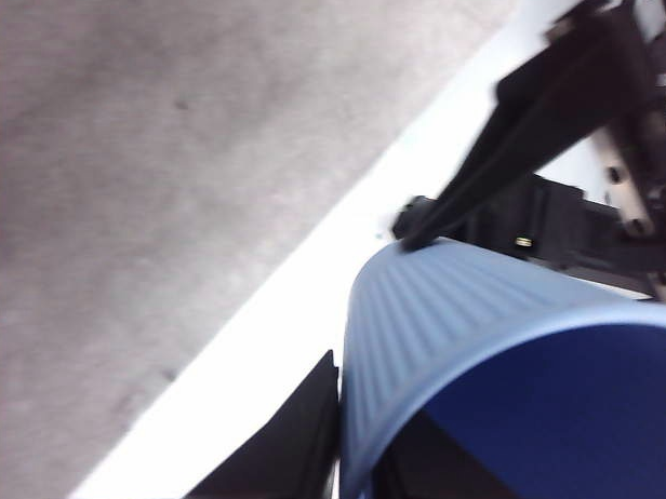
the spot at x=438, y=64 or the spot at x=620, y=405 in front = spot at x=620, y=405
the spot at x=234, y=360 minus the spot at x=4, y=318 depth (centimeters) = 8.9
depth reading for the spot at x=641, y=340 (centimeters) = 11.4
deeper of the spot at x=558, y=105 and the spot at x=515, y=412 = spot at x=558, y=105
distance from the spot at x=438, y=64 to the spot at x=4, y=318 (centimeters) = 42.6
Euclidean distance the spot at x=558, y=105 to the spot at x=515, y=412 (centimeters) = 9.9
